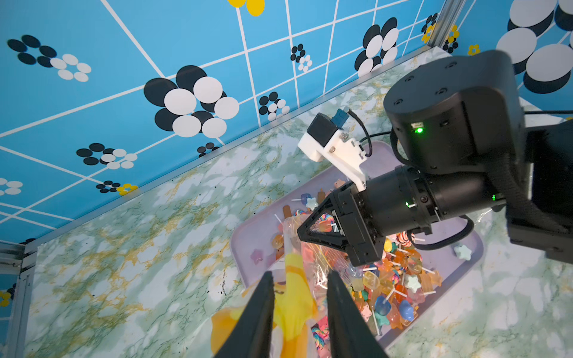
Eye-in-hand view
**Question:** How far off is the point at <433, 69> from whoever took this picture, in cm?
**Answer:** ~14.2 cm

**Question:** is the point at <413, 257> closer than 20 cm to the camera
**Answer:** no

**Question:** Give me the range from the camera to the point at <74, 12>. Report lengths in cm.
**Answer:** ~25.1 cm

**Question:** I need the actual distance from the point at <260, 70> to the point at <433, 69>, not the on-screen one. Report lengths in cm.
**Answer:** ~37.5 cm

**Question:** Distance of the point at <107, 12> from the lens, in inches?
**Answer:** ~10.5 in

